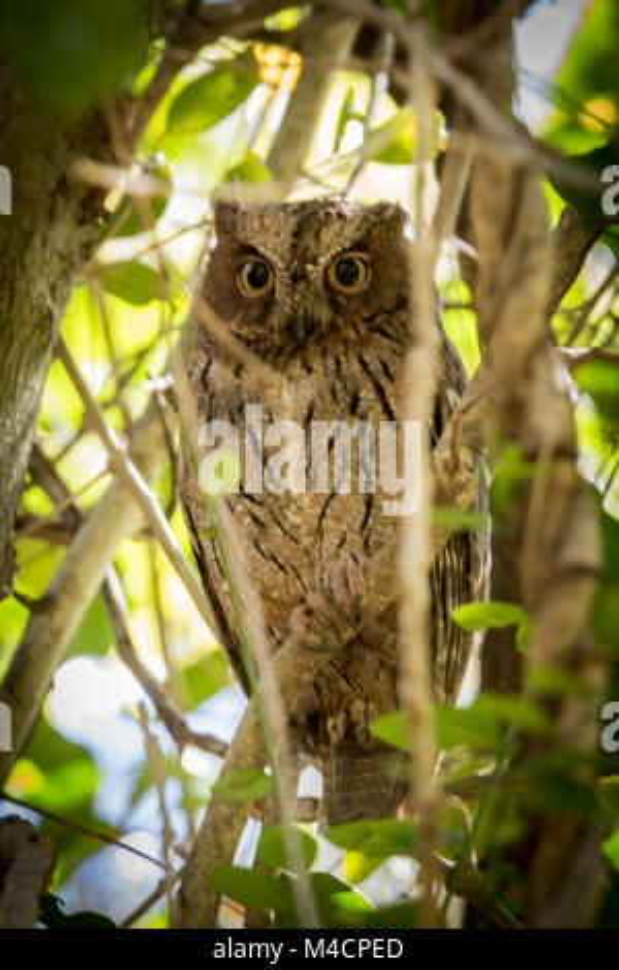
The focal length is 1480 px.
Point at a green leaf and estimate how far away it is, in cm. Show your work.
Location: (211, 98)
Edges: (168, 128), (254, 67)
Size in pixels = √((254 − 168)² + (128 − 67)²) = 105 px
Physical size ≈ 3.4 cm
Depth = focal length × physical size / size in pixels = 1480 × 3.4 / 105 = 47.9 cm
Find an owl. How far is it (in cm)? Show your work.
Location: (331, 508)
Edges: (294, 205), (362, 812)
Size in pixels = √((362 − 294)² + (812 − 205)²) = 611 px
Physical size ≈ 21.0 cm
Depth = focal length × physical size / size in pixels = 1480 × 21.0 / 611 = 50.9 cm
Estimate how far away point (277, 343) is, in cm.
51.2
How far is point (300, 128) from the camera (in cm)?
55.1
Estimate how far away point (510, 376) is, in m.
0.301
